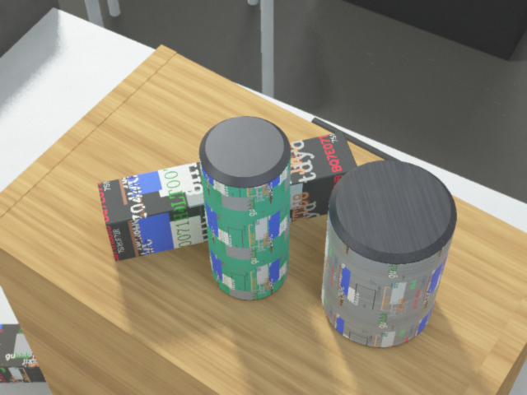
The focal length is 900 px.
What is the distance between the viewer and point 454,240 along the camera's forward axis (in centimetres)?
63.4

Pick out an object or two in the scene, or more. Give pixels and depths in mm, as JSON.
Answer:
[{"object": "can", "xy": [385, 251], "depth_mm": 498}]

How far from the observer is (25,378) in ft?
2.92

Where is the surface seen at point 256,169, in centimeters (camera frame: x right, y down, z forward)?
(-0.4, -1.5, 50.3)

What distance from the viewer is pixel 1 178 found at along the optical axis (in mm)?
1054

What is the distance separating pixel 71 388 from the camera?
80.5cm

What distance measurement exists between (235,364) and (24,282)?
0.600 ft

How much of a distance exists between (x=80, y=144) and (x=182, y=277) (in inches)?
5.80

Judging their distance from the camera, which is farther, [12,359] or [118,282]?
[12,359]

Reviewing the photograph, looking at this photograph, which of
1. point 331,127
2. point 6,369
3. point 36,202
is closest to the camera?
point 36,202

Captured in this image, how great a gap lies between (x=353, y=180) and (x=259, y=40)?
1.91m

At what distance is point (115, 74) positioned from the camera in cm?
115.2

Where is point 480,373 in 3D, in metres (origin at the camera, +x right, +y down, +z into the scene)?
(0.138, 0.112, 0.573)

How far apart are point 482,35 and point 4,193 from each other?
1.86m

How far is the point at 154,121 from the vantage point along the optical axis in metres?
0.70

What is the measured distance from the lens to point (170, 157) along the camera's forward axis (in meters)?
0.68

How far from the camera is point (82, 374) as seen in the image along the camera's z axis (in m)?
0.74

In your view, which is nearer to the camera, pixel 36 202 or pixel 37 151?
pixel 36 202
